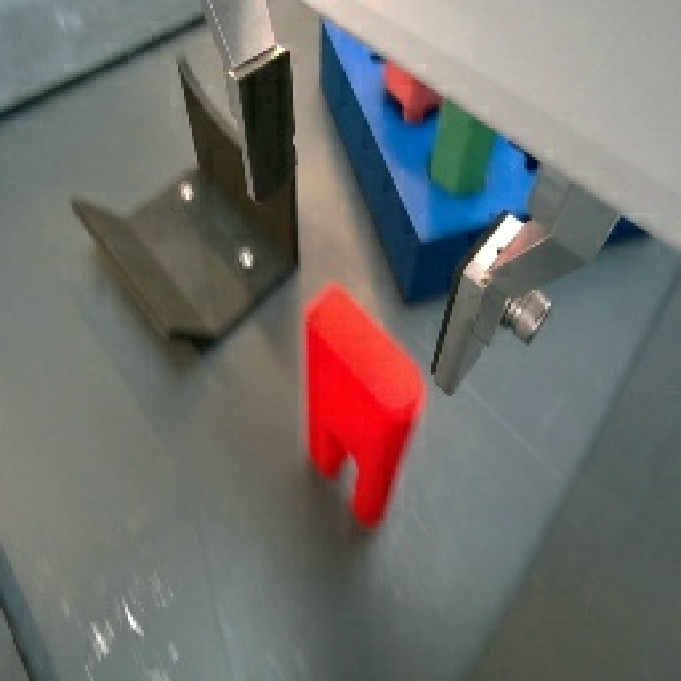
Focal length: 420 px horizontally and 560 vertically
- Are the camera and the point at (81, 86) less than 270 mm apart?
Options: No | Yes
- No
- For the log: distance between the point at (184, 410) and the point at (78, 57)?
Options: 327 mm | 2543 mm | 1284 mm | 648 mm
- 327 mm
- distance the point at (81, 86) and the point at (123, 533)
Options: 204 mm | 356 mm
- 356 mm
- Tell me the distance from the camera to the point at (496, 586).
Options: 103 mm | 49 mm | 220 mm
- 220 mm
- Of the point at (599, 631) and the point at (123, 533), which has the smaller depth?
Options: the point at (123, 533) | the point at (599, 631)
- the point at (599, 631)
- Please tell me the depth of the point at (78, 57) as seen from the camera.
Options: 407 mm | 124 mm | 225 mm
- 407 mm
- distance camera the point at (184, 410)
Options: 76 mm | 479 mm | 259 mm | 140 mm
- 259 mm
